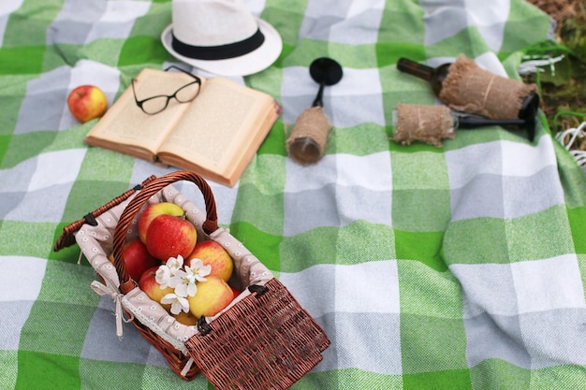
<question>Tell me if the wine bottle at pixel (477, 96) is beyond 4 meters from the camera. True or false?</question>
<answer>false</answer>
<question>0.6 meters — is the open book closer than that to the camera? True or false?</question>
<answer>false</answer>
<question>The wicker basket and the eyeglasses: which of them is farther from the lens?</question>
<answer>the eyeglasses</answer>
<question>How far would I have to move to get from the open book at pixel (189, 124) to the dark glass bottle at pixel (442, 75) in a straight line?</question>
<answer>0.47 meters</answer>
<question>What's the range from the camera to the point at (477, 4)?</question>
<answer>1.84 meters</answer>
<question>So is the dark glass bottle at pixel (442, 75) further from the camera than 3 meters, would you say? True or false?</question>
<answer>false</answer>
